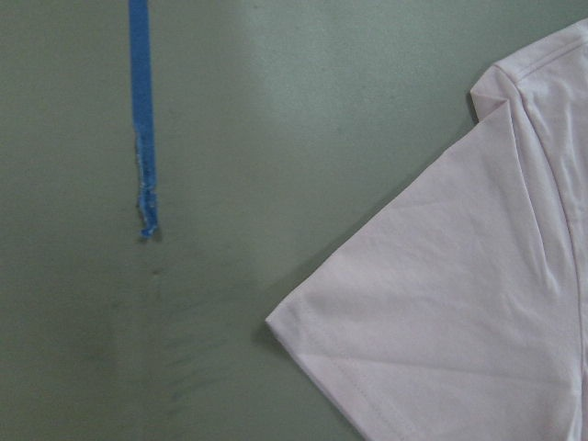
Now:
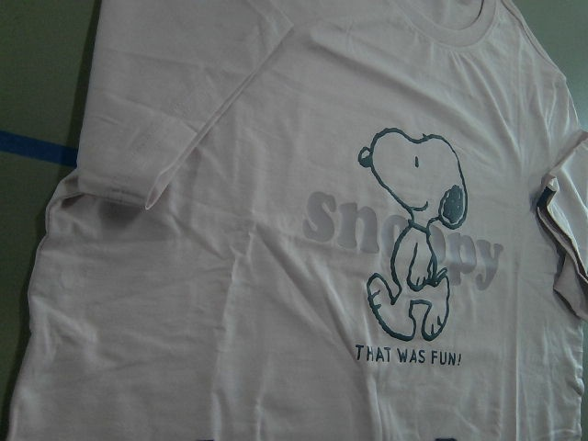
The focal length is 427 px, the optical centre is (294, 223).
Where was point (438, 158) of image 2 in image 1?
out of view
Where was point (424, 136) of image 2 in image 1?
out of view
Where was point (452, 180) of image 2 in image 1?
out of view
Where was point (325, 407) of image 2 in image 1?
out of view
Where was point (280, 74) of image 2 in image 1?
out of view
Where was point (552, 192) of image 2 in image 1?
out of view
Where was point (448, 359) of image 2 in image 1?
out of view
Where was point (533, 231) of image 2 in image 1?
out of view
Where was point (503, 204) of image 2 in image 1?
out of view
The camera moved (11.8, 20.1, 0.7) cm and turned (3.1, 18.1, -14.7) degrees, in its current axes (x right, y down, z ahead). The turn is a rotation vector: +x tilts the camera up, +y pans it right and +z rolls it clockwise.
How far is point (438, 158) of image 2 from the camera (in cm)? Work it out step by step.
In image 1: out of view, so can't triangulate
Estimated depth ≈ 36.6 cm
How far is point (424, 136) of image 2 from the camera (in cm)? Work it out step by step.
In image 1: out of view, so can't triangulate
Estimated depth ≈ 35.9 cm
